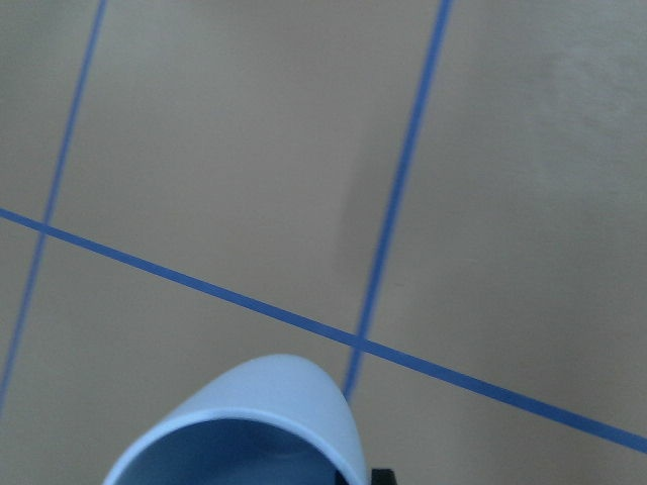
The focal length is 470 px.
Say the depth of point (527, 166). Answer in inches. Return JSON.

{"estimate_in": 13.7}

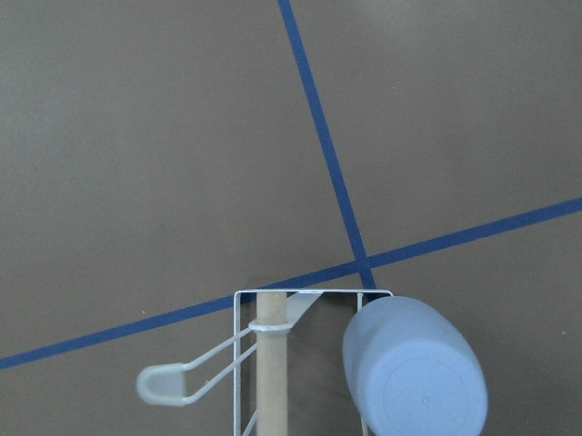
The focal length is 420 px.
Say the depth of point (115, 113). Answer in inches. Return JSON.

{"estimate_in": 16.0}

